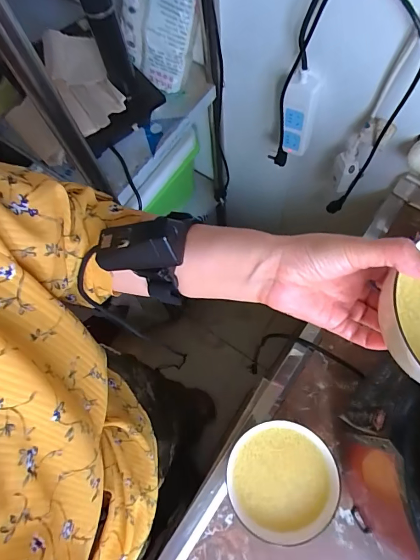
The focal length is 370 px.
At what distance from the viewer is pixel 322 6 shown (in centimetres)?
46.6

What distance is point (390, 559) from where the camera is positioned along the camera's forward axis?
18.43 inches

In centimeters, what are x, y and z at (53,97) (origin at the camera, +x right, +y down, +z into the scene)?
(-17.7, -20.6, 42.4)

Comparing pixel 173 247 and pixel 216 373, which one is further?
pixel 216 373

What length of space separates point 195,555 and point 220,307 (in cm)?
79.9

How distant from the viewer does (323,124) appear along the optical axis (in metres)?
0.655

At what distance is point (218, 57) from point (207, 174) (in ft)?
1.472

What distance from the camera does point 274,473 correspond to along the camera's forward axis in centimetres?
46.4

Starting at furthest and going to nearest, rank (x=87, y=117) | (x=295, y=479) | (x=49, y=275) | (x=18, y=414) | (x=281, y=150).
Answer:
1. (x=281, y=150)
2. (x=87, y=117)
3. (x=295, y=479)
4. (x=49, y=275)
5. (x=18, y=414)

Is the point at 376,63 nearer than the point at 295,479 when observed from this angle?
No

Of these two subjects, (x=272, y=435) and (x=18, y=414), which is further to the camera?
(x=272, y=435)

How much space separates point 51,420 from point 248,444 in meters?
0.292

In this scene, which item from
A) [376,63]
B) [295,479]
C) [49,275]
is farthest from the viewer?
[376,63]

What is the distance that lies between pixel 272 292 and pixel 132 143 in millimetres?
482

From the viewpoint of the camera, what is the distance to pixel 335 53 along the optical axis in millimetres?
521

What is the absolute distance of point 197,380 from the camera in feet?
4.210

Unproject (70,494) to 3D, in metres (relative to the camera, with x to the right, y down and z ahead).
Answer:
(-0.113, 0.173, 0.297)

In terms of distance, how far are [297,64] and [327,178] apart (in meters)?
0.272

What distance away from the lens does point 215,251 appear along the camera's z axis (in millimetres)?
288

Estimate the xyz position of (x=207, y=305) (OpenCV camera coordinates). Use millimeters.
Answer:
(-8, 89, 1241)

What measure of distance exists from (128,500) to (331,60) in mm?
628

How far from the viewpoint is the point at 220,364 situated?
1269 mm

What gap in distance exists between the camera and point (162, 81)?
0.661 m
